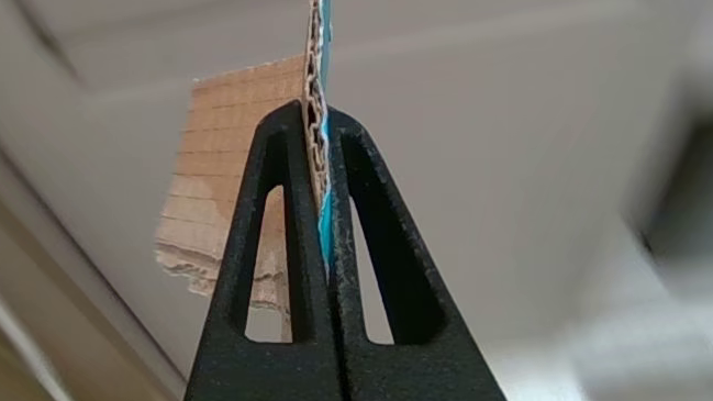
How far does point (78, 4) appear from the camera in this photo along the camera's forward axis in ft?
0.99

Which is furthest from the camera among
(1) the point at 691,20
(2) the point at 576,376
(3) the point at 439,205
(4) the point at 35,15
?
(2) the point at 576,376

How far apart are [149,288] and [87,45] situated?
0.26 metres

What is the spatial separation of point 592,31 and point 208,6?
0.20 m

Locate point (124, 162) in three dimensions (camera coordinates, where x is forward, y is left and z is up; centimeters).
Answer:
(39.9, 13.6, 2.2)

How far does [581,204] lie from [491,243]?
0.07m

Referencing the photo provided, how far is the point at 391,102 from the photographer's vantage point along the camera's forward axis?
40.4cm

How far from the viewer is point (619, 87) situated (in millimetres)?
432

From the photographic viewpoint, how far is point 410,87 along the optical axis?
1.304 feet

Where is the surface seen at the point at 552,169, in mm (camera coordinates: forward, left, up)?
(496, -126, 21)

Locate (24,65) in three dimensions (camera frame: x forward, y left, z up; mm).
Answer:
(322, 161, 65)

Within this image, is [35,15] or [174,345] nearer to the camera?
[35,15]

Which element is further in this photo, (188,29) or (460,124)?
(460,124)

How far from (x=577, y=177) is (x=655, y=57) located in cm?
11.6

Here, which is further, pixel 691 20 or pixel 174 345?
pixel 174 345

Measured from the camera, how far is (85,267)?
0.48 m

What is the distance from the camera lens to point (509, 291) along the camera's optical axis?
26.38 inches

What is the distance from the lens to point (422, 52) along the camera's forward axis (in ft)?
1.24

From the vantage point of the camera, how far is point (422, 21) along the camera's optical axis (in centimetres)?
36.2

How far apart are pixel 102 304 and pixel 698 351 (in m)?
0.61

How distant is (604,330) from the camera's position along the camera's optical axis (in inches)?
32.09

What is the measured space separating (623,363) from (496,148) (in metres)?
0.43

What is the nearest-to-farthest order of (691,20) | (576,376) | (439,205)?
1. (691,20)
2. (439,205)
3. (576,376)
